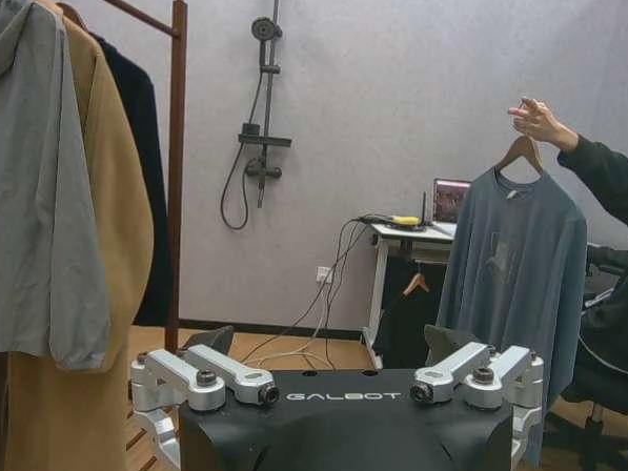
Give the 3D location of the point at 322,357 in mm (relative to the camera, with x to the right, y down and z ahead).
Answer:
(45, 662, 2230)

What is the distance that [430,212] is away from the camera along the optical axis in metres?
2.354

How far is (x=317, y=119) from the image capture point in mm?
2252

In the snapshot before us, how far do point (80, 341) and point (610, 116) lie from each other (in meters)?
2.621

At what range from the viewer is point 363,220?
6.930 ft

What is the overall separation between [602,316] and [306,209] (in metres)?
1.458

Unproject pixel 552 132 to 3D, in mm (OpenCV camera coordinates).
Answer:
(599, -258, 1044)

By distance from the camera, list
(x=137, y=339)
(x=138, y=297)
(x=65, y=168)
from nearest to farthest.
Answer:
(x=65, y=168) < (x=138, y=297) < (x=137, y=339)

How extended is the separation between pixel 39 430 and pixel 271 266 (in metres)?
1.549

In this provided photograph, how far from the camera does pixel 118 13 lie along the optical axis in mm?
2085

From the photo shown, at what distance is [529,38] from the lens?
2.244m

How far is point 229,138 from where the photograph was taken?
7.351ft

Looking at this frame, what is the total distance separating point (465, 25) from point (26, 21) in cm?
212.3

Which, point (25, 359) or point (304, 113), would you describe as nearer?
point (25, 359)

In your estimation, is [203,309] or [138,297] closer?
[138,297]

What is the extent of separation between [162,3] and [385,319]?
1.914 meters

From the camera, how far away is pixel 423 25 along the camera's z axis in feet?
7.218

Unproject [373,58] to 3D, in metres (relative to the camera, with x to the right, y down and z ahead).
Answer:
(0.319, -0.943, 2.214)

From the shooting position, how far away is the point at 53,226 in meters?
0.731

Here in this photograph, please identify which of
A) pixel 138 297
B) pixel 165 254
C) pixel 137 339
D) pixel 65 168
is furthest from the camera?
pixel 137 339

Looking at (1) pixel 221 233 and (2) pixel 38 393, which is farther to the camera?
(1) pixel 221 233

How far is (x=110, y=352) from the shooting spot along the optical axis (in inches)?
31.94

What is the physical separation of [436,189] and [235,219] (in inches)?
43.08
